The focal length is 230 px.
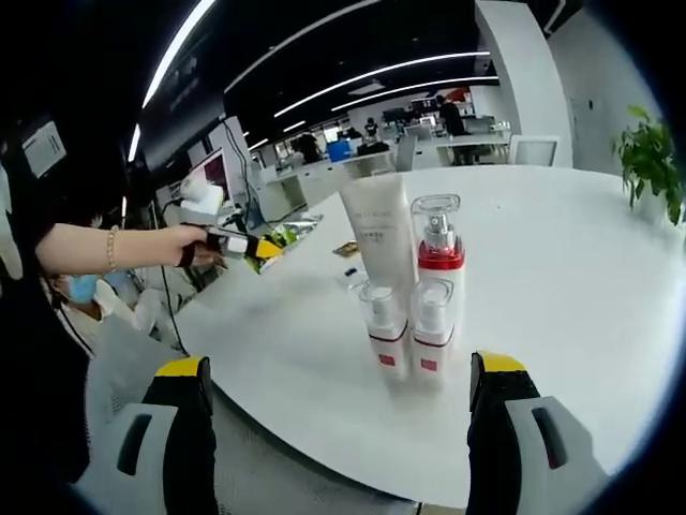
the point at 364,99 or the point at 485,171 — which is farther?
the point at 364,99

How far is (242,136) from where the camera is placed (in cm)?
429.0

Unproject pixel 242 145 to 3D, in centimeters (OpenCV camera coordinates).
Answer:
(-217.3, -253.8, 431.3)

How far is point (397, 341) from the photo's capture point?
0.17m

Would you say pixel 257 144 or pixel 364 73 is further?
pixel 257 144

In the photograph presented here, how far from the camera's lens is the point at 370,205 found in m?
0.18

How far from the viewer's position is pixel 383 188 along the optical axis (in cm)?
16.9

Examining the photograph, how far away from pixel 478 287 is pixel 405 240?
0.19 m

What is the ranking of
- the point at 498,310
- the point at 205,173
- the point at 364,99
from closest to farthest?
the point at 498,310, the point at 205,173, the point at 364,99

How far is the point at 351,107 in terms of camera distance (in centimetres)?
467.7

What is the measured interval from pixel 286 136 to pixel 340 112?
1.46 meters

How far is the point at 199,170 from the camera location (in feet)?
2.50

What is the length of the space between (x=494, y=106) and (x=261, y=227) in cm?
594.9

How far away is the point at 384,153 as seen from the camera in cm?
242.5

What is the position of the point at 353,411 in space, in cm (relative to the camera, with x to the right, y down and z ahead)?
(1.4, 15.6, 19.4)

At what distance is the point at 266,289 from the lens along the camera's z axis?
0.47 metres

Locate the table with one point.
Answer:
(557, 279)

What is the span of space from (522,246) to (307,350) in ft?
1.34
